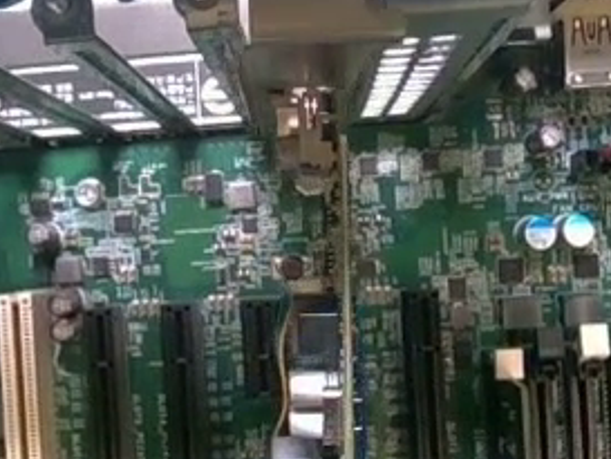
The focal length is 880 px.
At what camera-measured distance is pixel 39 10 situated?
120mm

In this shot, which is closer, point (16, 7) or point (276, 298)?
point (16, 7)

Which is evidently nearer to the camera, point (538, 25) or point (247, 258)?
point (538, 25)

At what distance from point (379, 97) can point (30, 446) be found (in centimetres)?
12.3

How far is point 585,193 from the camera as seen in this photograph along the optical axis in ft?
0.751

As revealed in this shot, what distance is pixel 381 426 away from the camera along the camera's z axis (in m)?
0.228

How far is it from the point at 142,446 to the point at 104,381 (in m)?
0.020

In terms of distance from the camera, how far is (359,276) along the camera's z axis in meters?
0.229

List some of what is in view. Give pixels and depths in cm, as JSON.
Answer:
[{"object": "motherboard", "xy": [198, 236], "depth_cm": 23.0}]

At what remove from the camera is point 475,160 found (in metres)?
0.229

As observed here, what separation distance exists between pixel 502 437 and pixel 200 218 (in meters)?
0.094

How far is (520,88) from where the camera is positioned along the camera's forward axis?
222 millimetres

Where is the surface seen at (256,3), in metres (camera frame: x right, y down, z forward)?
(-0.007, -0.031, 0.122)

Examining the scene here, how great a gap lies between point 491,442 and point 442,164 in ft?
0.236

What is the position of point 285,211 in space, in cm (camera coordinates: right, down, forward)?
(-0.6, -0.5, 23.0)

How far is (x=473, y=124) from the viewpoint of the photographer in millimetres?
229

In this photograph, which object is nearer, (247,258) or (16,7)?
(16,7)

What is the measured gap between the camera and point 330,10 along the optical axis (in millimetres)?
122
